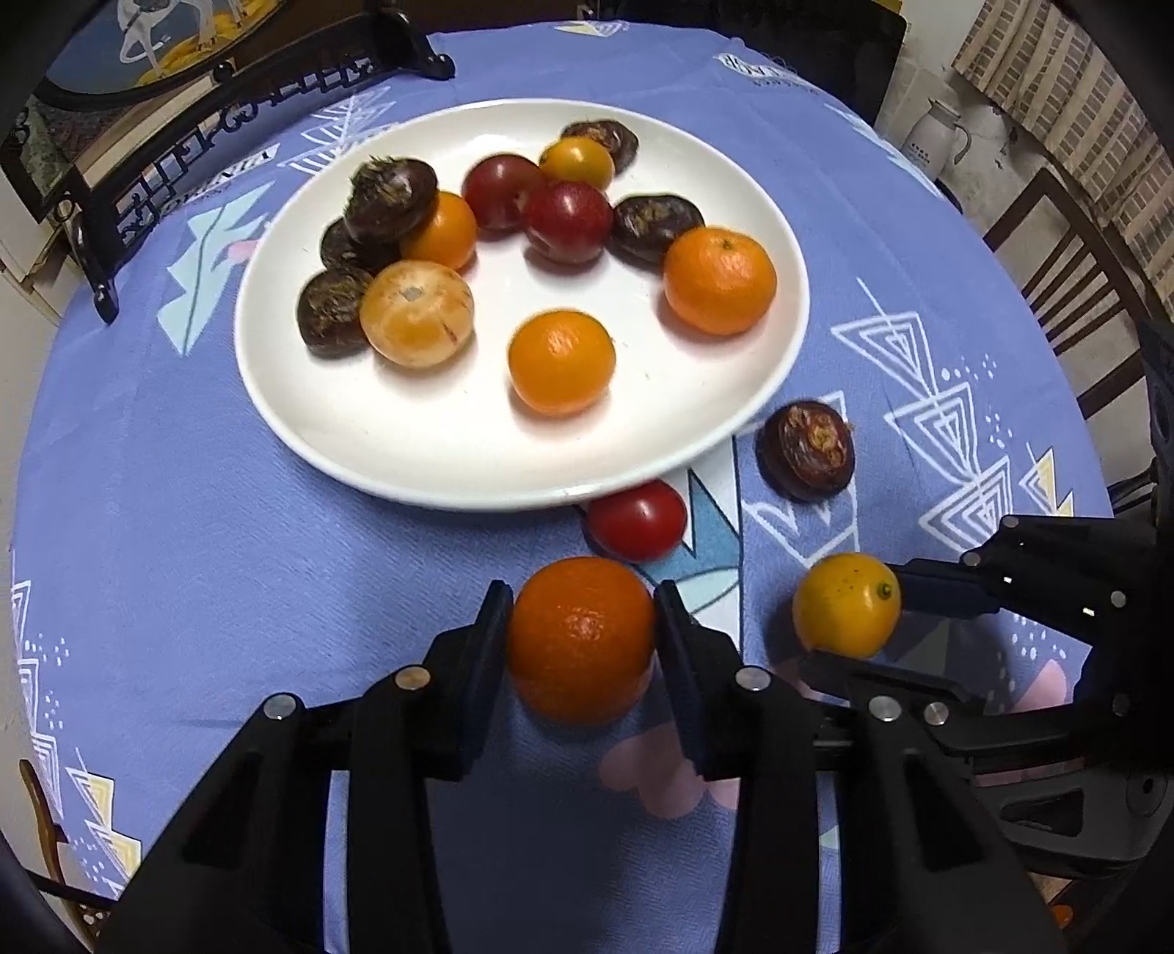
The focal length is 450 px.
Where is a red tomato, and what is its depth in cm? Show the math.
Position in the image: (637, 525)
Edge pixels: (593, 540), (686, 510)
Apparent size = √((686 - 593)² + (540 - 510)²) = 98 px
Actual size ≈ 3.1 cm
Distance from the camera = focal length × actual size / apparent size = 450 × 3.1 / 98 = 14.2 cm
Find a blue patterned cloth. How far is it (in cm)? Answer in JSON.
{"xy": [202, 581], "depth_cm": 13.8}
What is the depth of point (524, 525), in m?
0.156
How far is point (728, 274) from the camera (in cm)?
14.6
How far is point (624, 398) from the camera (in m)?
0.166
